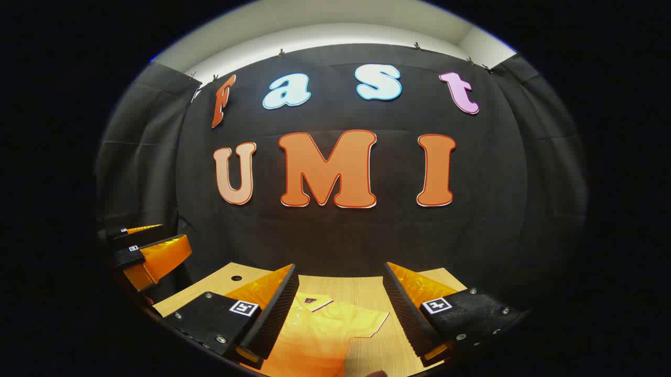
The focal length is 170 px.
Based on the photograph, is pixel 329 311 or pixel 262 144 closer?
pixel 329 311

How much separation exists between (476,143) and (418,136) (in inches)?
11.65

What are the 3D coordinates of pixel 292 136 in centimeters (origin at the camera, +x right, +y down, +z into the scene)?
(-15.7, -23.1, 56.9)

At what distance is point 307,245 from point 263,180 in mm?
345

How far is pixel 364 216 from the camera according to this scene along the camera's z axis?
0.597 metres

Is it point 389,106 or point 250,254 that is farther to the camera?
point 250,254

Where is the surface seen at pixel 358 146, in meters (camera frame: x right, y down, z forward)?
(0.075, -0.180, 0.549)

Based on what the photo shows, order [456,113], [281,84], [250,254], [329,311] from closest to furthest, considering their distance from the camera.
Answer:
[329,311], [456,113], [281,84], [250,254]

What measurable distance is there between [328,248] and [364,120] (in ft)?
1.869

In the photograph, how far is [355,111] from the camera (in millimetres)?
546

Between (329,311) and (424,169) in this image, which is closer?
(329,311)

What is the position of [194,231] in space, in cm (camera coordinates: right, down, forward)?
(-69.0, 21.4, 58.1)

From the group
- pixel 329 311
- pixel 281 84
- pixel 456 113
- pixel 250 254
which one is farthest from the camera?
pixel 250 254

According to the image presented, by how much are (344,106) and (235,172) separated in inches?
21.05

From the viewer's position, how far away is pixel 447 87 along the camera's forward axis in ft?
1.563

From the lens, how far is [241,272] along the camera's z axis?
62.8 cm

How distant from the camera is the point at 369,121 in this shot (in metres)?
0.544

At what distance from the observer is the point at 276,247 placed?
26.38 inches

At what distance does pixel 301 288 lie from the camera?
561 millimetres

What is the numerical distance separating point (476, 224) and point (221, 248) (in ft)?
3.977

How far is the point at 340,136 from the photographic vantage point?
1.813ft

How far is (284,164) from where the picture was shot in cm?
59.2

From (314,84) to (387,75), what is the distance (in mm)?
307
